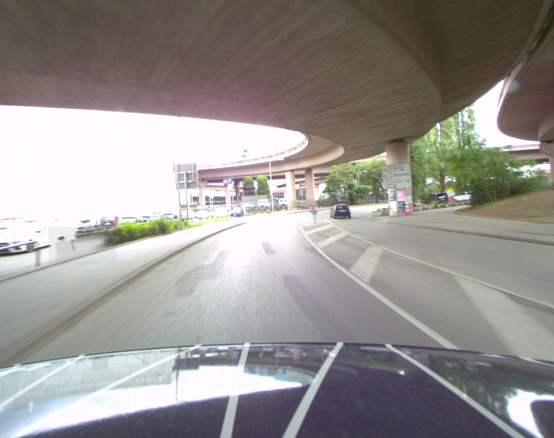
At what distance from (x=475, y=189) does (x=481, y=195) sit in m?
0.79

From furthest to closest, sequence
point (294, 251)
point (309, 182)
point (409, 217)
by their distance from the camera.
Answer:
point (309, 182) > point (409, 217) > point (294, 251)

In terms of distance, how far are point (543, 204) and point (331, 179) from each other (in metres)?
49.7

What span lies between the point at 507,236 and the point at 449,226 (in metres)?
4.31

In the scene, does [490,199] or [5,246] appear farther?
[490,199]

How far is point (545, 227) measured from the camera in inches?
525

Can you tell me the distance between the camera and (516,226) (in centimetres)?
1433

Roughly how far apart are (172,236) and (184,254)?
5.55 metres

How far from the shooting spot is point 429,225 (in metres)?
17.0

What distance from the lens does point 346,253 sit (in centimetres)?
944

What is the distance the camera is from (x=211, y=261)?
8368 millimetres

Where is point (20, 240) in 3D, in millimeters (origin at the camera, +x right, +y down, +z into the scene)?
(-12362, 1037, 11957)

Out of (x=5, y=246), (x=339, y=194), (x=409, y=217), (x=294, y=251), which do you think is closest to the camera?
(x=294, y=251)

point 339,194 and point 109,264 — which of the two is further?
point 339,194

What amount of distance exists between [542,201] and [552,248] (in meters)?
13.4

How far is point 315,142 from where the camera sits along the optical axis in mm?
37897

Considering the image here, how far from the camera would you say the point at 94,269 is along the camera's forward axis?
23.0ft

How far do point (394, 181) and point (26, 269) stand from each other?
26.6 meters

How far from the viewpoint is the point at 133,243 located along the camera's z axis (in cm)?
1312

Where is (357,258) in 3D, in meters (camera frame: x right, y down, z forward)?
(2.32, 1.15, 8.56)

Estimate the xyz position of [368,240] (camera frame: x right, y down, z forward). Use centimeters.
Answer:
(380, 88, 1226)

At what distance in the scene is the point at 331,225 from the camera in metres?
20.4

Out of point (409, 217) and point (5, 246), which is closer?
point (5, 246)
